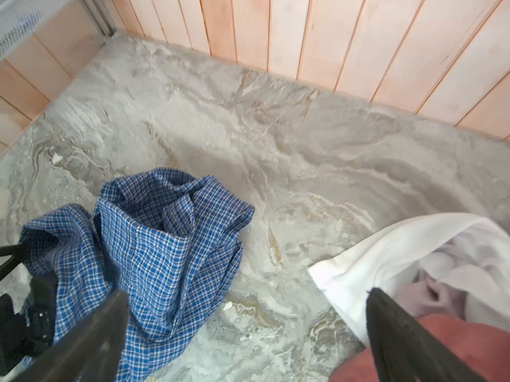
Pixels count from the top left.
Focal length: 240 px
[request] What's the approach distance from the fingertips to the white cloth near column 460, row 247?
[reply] 6 inches
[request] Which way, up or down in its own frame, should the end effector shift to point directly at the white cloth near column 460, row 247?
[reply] down
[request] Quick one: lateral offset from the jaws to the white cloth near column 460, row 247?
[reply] right 10 inches
